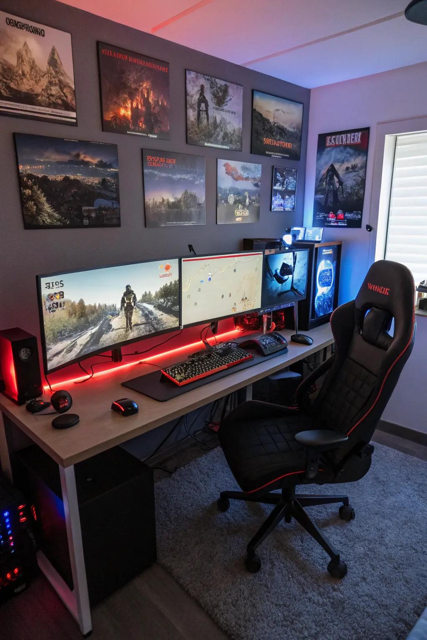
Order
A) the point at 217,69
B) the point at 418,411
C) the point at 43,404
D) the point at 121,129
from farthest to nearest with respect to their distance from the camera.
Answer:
the point at 418,411 → the point at 217,69 → the point at 121,129 → the point at 43,404

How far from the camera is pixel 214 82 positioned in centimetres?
229

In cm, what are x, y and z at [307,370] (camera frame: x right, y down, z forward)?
(65, 35, 282)

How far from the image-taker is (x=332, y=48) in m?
2.17

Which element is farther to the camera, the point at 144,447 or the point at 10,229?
the point at 144,447

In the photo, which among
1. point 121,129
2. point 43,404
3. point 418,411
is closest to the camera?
point 43,404

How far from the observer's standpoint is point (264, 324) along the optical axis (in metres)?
2.58

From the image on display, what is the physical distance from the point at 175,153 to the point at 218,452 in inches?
69.8

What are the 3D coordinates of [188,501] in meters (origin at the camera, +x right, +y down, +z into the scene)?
(-0.13, 0.95, 2.15)

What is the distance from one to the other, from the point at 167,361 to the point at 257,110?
1689mm

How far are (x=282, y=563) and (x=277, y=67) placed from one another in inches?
105

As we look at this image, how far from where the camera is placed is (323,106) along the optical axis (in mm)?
2908

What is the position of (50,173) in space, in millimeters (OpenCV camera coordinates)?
(-676, -606, 1700)

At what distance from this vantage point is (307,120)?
299 centimetres

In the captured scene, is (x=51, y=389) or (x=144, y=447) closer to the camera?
(x=51, y=389)

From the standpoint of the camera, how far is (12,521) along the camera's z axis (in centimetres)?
158

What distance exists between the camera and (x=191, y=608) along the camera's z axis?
1585 millimetres

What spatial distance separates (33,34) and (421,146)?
2246 millimetres

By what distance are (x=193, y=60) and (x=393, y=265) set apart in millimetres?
1505

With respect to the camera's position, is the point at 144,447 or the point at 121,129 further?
the point at 144,447

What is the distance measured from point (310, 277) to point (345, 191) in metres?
0.75

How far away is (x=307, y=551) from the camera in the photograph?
184cm

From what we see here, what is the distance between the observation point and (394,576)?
1.73 m
